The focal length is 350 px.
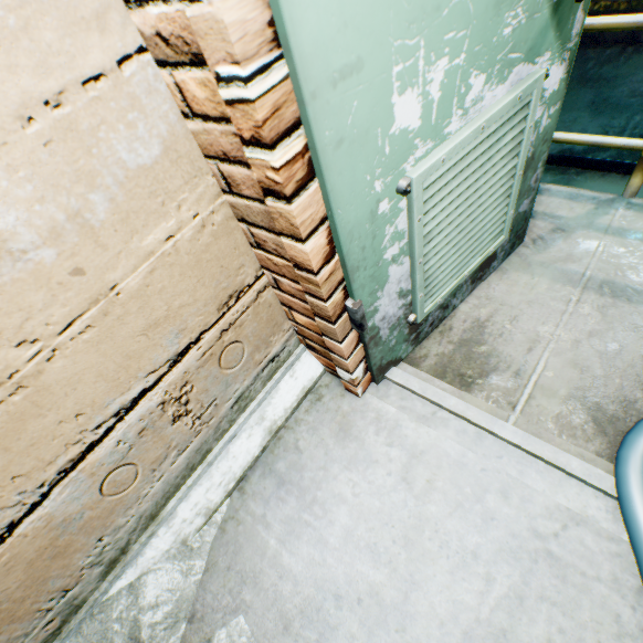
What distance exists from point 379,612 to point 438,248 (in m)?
1.20

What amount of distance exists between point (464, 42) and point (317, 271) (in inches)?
24.4

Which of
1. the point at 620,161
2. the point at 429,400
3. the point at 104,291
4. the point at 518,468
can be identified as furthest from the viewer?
the point at 620,161

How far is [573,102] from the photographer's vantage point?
3773mm

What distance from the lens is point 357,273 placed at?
1.03 meters

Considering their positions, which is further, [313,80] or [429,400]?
[429,400]

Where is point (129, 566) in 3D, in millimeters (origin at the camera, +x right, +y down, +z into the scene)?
(-677, 867, 1207)

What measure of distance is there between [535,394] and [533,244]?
33.0 inches

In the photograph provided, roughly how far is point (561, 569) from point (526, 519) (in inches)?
5.8

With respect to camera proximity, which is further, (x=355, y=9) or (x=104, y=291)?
(x=104, y=291)

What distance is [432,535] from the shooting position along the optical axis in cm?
117

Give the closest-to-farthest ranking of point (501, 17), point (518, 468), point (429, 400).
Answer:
point (501, 17) < point (518, 468) < point (429, 400)

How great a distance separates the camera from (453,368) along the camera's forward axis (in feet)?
4.98

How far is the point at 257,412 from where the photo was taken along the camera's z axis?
146 centimetres

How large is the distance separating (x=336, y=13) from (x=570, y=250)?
64.5 inches

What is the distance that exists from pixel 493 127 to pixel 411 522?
1291 mm

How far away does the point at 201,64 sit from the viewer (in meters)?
0.66

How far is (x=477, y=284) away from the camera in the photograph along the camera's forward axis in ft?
5.62

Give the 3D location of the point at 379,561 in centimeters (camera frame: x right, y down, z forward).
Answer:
(19, 81, 116)

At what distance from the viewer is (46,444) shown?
849 mm

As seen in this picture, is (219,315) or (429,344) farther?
(429,344)

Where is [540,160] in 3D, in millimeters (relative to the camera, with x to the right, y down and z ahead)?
(880, -641, 1457)

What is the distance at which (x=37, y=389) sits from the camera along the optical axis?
0.79 metres
